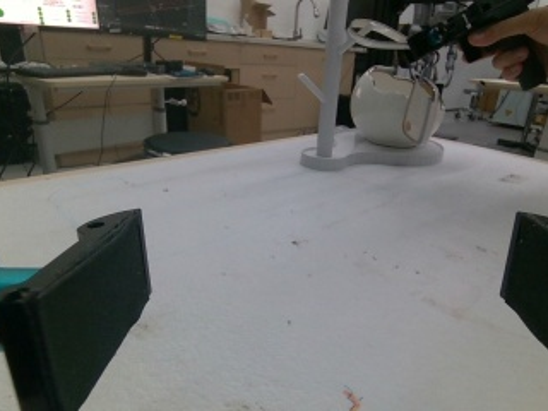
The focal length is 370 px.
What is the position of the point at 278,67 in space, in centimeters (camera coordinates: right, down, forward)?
(3.9, -115.6, 311.6)

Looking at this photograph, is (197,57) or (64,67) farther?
(197,57)

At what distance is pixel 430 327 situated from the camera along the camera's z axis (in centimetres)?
19.9

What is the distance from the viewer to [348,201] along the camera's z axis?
36.7cm

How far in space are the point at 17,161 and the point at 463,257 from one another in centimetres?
269.3

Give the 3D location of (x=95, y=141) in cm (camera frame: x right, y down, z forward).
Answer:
(-94.5, -34.0, 199.8)

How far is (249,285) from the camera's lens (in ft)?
0.753

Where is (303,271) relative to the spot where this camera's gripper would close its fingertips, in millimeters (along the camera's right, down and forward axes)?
(6, 36, 133)

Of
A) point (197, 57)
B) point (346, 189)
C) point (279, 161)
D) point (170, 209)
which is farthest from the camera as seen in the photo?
point (197, 57)

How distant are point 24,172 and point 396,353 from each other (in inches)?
99.45

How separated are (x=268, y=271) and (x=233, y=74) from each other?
2.786 metres

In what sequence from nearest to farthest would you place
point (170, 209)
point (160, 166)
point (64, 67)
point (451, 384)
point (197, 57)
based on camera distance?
point (451, 384) < point (170, 209) < point (160, 166) < point (64, 67) < point (197, 57)

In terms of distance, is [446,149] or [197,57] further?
[197,57]

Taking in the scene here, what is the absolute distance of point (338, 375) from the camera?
0.546 ft

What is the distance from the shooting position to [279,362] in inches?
6.81

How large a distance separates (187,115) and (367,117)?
2.232 metres

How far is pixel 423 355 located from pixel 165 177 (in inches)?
12.24

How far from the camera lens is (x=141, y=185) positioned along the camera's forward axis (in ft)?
1.239

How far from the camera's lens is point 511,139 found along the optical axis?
11.681 feet

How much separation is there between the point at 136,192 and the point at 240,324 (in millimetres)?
214

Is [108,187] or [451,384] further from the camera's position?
[108,187]

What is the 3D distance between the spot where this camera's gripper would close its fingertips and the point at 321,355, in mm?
92

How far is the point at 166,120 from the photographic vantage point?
2.436m

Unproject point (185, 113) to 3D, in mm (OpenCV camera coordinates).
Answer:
(-598, -624, 2556)

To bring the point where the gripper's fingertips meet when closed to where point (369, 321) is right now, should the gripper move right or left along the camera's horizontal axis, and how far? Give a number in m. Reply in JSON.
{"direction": "right", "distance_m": 0.039}

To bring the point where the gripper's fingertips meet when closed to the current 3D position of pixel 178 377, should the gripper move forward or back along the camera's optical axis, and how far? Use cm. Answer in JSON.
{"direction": "forward", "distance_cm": 5.0}

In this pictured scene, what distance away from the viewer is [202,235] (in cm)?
28.7
